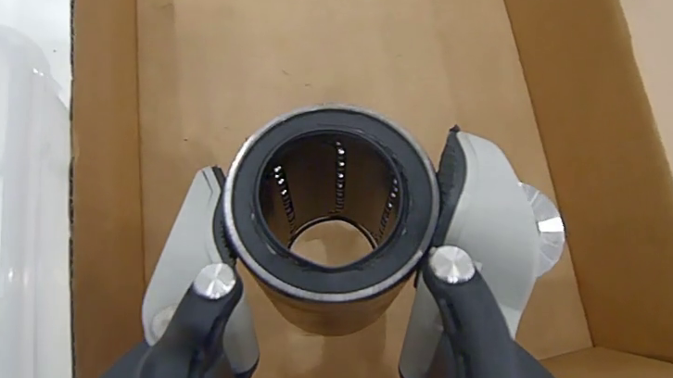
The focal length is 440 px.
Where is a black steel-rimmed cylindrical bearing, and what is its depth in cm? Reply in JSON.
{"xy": [253, 242], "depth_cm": 10.1}
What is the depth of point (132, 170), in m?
0.194
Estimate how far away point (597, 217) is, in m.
0.199
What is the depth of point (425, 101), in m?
0.230
